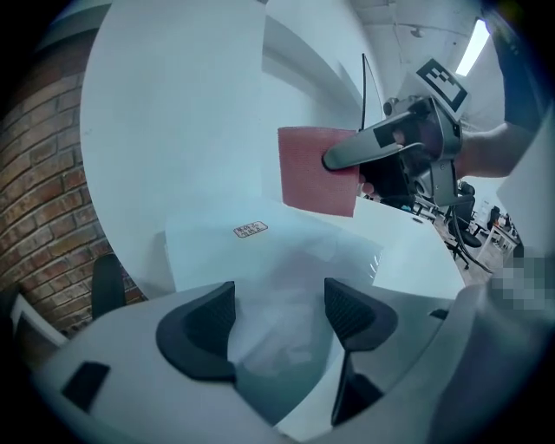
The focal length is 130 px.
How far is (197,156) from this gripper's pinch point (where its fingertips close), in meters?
0.313

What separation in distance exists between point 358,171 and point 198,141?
31.5cm

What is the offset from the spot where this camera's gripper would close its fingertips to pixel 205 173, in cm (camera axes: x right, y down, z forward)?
(-18.8, -16.8, 17.2)

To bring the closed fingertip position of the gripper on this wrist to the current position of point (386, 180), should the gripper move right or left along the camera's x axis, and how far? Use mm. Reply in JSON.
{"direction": "right", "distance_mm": 115}

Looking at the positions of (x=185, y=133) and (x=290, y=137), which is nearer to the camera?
(x=290, y=137)

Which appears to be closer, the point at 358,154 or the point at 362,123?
the point at 358,154

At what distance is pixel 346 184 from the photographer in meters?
0.129

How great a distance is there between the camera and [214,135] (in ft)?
0.847

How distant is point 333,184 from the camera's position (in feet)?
0.440

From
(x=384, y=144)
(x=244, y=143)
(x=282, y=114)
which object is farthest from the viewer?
(x=282, y=114)

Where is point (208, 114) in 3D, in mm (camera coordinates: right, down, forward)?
(-158, -237, 222)

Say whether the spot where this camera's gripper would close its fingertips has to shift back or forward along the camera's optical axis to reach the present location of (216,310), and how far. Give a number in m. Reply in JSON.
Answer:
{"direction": "back", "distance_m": 0.047}

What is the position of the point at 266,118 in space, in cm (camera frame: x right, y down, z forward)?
(-5.9, -47.0, 51.2)

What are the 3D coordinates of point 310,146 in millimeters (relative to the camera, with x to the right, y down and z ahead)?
(32, -78, 126)

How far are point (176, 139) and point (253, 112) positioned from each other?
8.81 inches

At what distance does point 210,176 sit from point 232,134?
4.81 inches

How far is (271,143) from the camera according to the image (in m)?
0.585

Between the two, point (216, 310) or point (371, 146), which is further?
point (371, 146)

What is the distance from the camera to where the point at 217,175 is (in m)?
0.308

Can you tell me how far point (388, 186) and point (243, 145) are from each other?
34.7 cm

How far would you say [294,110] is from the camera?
59.5 centimetres

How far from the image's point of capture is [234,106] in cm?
25.4

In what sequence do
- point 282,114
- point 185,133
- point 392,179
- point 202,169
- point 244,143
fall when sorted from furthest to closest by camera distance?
1. point 282,114
2. point 244,143
3. point 202,169
4. point 185,133
5. point 392,179

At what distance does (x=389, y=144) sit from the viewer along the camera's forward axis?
3.36 inches

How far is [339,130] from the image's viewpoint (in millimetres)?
114

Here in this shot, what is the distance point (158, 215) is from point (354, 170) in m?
0.369

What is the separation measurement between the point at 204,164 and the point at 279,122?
19.61 inches
